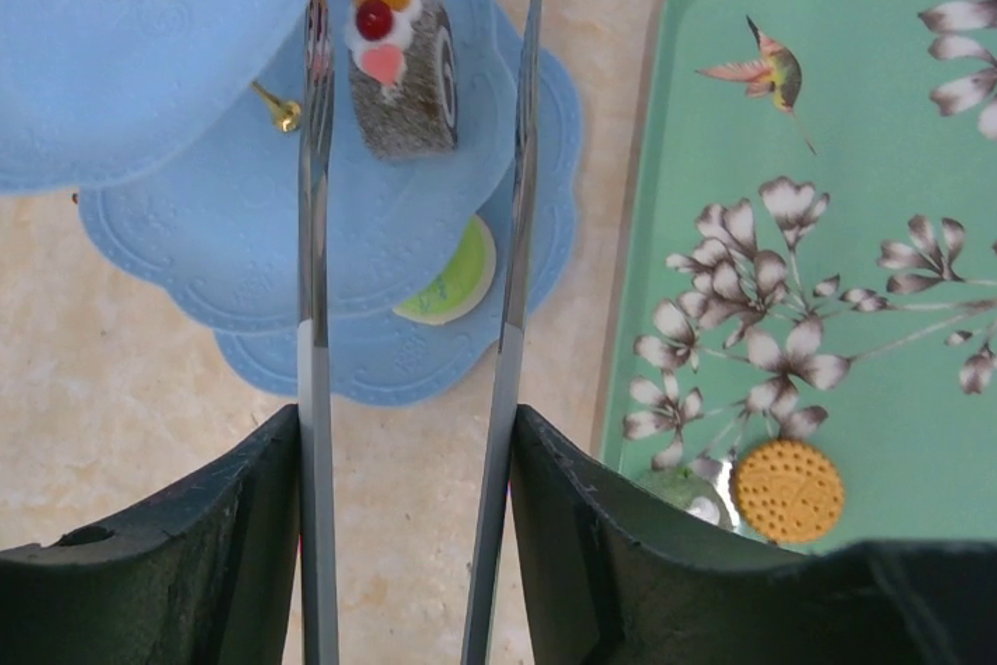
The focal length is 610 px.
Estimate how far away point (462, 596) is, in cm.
33.6
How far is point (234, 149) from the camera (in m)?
0.278
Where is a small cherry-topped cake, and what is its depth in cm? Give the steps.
Location: (398, 25)
Endpoints: (350, 77), (454, 68)
Size in the image = sqrt((454 - 350)^2 + (77 - 68)^2) = 104 px
Physical size: about 4.1 cm
Depth = focal length * physical size / size in the image = 610 * 4.1 / 104 = 24.0 cm
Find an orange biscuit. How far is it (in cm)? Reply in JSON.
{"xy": [787, 486], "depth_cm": 28.9}
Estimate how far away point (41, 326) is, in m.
0.423
